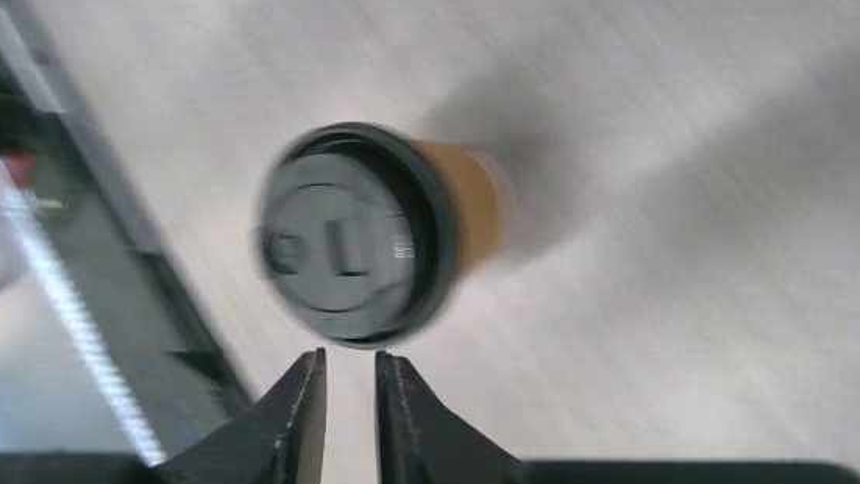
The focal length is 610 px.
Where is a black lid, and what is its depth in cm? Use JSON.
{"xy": [358, 233], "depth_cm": 22.1}
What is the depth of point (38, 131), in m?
0.51
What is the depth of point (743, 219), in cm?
24.4
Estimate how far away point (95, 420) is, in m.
0.59
